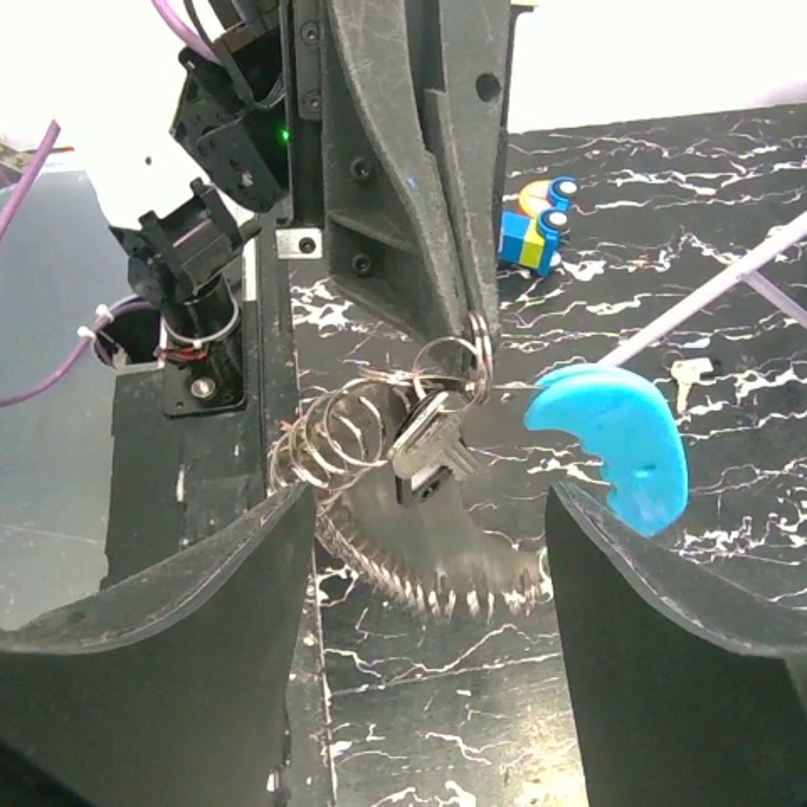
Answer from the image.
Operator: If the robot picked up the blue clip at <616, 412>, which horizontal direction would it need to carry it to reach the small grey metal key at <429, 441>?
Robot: Left
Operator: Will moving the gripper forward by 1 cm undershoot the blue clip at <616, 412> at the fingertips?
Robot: Yep
